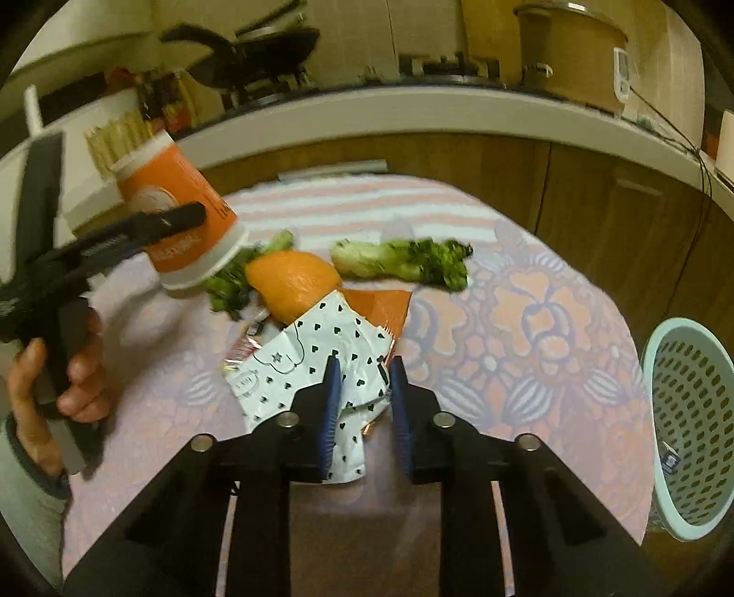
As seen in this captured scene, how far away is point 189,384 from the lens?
0.154 metres

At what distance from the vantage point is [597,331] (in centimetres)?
14.5

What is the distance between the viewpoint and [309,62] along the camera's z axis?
2.025ft

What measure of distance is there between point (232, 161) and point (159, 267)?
213 mm

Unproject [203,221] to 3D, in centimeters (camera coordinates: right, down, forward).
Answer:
(-11.7, -5.6, 17.3)

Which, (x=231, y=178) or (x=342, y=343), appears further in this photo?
(x=231, y=178)

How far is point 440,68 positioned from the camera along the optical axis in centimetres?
40.9

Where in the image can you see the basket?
[688,432]

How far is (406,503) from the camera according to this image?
0.101 metres

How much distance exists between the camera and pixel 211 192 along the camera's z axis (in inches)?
7.05

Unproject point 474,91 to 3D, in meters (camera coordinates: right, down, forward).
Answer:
(0.123, -0.236, 0.241)

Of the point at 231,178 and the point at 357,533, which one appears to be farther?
the point at 231,178

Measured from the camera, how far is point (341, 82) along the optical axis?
0.665 m

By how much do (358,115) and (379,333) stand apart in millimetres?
260

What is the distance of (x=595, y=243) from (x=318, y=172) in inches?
18.26

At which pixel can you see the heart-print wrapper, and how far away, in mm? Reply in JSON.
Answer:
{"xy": [316, 362], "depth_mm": 140}

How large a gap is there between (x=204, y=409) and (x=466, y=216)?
0.830 feet

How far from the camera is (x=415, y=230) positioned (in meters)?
0.227

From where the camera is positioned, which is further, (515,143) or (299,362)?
(515,143)
